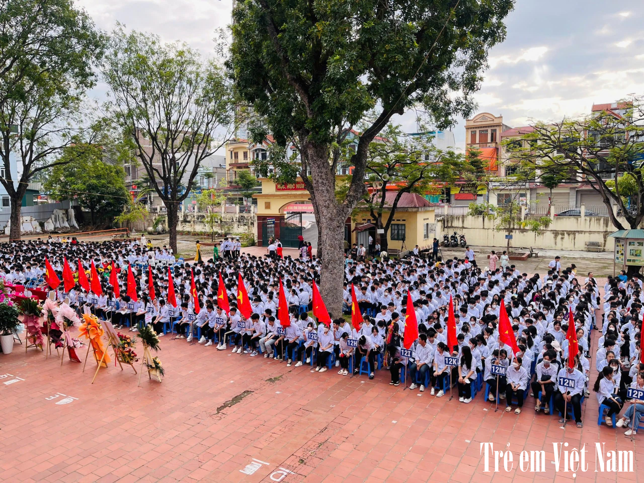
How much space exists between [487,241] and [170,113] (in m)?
21.2

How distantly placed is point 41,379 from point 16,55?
1595cm

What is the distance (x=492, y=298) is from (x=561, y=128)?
9.89 meters

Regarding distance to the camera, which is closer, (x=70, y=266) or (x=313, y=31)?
(x=313, y=31)

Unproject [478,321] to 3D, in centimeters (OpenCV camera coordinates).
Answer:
(346, 178, 1022)

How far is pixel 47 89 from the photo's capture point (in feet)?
74.1

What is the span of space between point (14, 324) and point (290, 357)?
6717 millimetres

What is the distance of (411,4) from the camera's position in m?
11.4

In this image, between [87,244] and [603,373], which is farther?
[87,244]

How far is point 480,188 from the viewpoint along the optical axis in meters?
23.6

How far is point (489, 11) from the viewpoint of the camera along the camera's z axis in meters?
11.6

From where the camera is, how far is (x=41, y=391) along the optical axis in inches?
348

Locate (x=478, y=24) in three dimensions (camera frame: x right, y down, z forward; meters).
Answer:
(3.99, -5.50, 11.75)

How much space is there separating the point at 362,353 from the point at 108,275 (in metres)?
11.6

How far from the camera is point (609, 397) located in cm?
695

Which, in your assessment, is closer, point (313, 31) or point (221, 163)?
point (313, 31)

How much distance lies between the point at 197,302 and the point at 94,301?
4145 millimetres

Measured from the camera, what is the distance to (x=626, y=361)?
7.84 meters

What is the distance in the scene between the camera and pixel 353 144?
35.6m

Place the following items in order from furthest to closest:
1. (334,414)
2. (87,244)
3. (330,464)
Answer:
(87,244)
(334,414)
(330,464)

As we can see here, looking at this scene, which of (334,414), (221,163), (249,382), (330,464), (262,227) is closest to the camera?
(330,464)

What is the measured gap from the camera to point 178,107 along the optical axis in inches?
883

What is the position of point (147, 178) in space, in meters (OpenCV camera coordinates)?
(-17.49, -6.27, 46.31)
